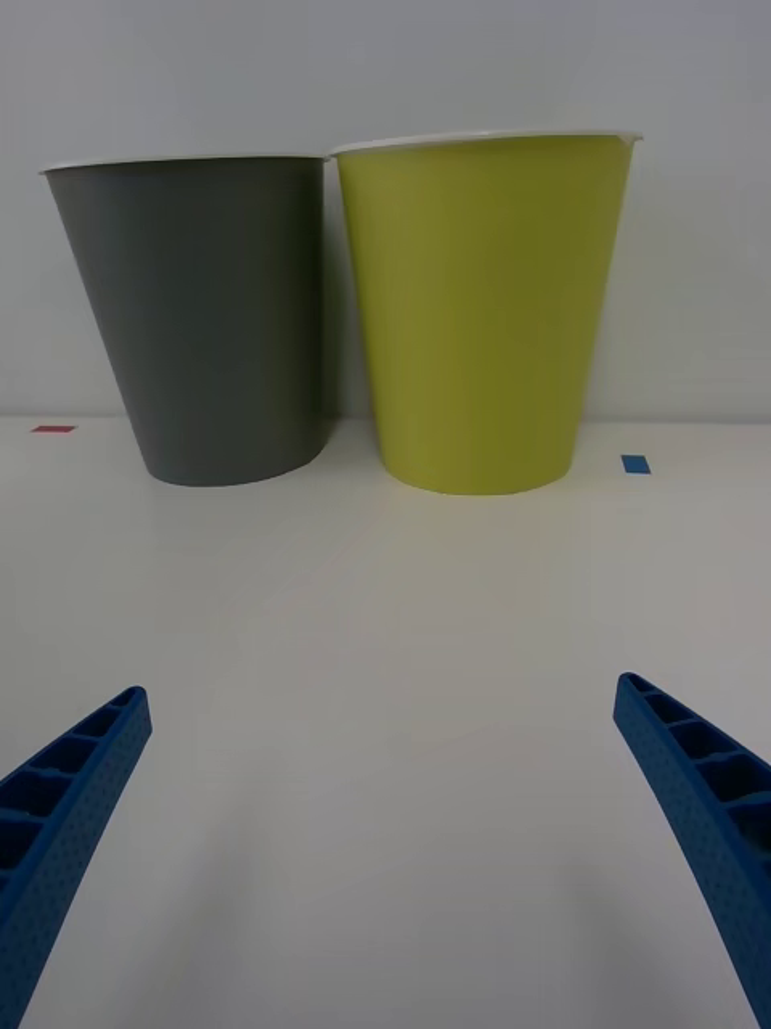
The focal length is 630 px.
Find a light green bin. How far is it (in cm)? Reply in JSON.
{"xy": [477, 306], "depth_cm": 39.7}
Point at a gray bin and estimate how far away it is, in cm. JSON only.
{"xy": [201, 306], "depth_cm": 42.6}
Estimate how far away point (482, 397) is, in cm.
42.7
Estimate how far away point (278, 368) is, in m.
0.472
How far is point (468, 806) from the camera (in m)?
0.232
